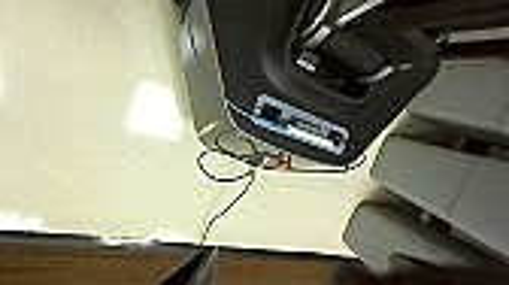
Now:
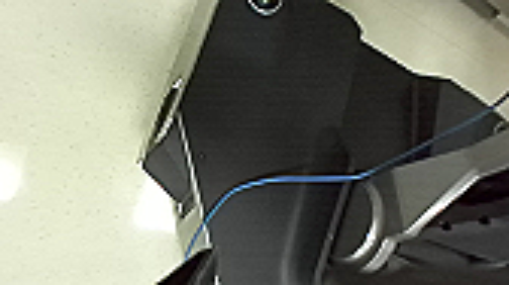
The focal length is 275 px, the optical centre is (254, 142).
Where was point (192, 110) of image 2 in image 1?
out of view
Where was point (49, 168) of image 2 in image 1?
out of view
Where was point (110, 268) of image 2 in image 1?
[116, 95]
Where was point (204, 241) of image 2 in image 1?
[201, 13]
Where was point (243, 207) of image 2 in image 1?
out of view
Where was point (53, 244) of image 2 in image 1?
[66, 68]
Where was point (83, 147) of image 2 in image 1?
out of view
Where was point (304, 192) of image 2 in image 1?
out of view
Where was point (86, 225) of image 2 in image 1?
[93, 55]
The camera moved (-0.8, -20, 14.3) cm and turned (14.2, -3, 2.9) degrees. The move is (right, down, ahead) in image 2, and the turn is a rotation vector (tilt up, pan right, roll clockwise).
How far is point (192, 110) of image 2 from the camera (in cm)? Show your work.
Match in image 1: out of view, so can't triangulate
Estimated depth ~ 32.5 cm
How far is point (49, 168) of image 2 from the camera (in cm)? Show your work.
Match in image 1: out of view, so can't triangulate
Estimated depth ~ 56.9 cm
